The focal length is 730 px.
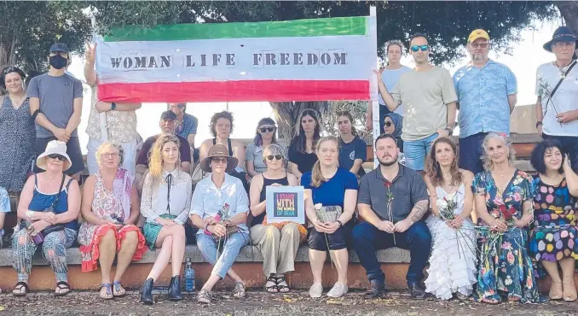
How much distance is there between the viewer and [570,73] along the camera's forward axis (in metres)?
7.51

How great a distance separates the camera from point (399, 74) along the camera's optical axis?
8.43 meters

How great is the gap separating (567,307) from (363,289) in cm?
183

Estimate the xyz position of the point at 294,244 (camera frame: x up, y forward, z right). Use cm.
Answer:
(-82, 692, 5)

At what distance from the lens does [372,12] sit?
26.0ft

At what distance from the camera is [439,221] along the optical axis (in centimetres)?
680

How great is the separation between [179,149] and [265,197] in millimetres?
1129

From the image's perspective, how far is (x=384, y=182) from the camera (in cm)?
696

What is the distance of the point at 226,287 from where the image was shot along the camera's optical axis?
707 cm

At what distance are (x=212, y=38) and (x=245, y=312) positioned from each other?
3341 mm

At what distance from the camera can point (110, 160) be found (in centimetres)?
720

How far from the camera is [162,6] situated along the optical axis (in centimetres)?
786

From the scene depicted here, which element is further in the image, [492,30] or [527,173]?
[492,30]

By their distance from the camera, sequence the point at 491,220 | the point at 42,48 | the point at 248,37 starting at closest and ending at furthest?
the point at 491,220, the point at 248,37, the point at 42,48

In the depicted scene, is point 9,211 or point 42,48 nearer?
point 9,211

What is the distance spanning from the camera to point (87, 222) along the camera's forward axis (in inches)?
282

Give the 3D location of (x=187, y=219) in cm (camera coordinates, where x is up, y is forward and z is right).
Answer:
(-60, 719, -101)

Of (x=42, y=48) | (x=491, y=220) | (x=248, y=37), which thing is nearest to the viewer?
(x=491, y=220)

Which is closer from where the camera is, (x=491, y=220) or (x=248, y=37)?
(x=491, y=220)

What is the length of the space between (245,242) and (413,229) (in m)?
1.60

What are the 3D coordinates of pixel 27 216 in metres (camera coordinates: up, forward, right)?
(-0.55, 6.93, -2.48)

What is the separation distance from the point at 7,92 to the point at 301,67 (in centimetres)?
326

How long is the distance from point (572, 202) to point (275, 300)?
2.87 metres
